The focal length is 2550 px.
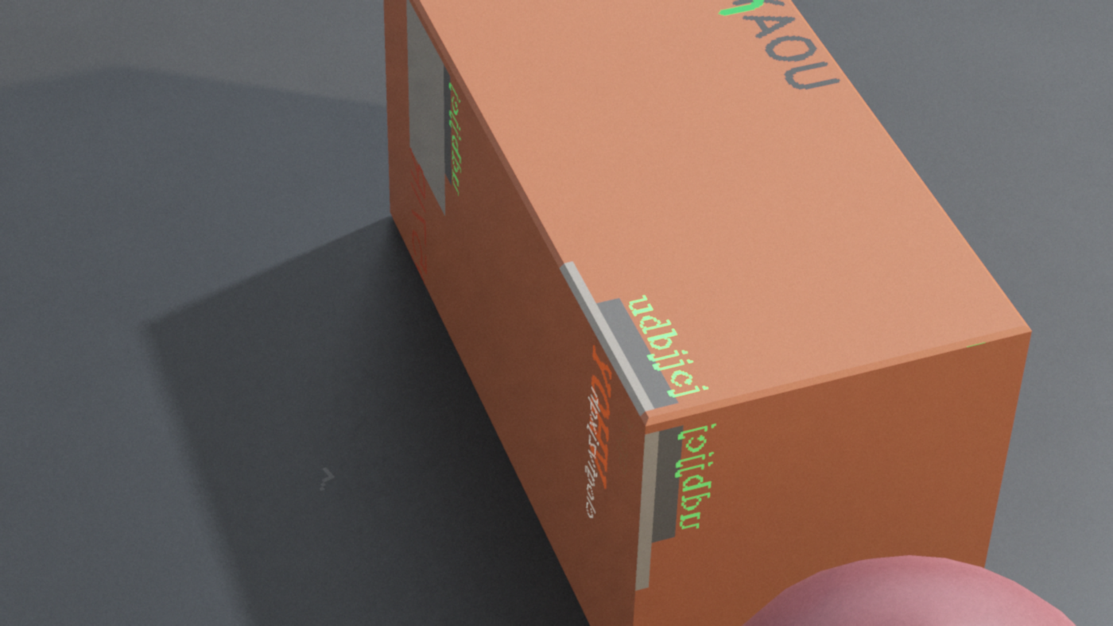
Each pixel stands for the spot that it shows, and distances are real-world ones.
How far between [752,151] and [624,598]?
7.7 centimetres

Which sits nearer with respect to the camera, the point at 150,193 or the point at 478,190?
the point at 478,190

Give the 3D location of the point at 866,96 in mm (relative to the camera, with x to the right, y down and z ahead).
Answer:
(66, -46, 539)

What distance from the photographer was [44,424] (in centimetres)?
46.3

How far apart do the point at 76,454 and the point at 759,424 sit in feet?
0.456

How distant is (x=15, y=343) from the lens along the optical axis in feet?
1.569

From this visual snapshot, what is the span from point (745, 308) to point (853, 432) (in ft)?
0.083

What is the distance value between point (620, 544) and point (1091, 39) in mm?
212

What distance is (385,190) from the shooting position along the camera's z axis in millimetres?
513

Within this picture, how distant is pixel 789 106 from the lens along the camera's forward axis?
1.407 feet

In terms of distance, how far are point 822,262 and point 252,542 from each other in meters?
0.114

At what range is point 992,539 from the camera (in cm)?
44.6

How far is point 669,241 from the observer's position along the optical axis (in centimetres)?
40.3

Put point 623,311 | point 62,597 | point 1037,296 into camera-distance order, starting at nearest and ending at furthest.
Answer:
point 623,311
point 62,597
point 1037,296

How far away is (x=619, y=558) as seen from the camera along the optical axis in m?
0.402

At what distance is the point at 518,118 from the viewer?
42.5cm

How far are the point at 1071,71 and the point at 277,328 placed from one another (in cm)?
18.4

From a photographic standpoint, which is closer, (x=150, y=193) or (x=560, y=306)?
(x=560, y=306)

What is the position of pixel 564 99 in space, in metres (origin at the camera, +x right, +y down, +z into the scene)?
(0.001, -0.036, 0.429)

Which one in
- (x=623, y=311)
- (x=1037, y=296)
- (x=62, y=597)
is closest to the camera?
(x=623, y=311)

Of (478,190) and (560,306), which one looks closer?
(560,306)

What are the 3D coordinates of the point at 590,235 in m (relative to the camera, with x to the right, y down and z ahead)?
(0.005, -0.012, 0.403)

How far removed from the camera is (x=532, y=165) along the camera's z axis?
416 mm
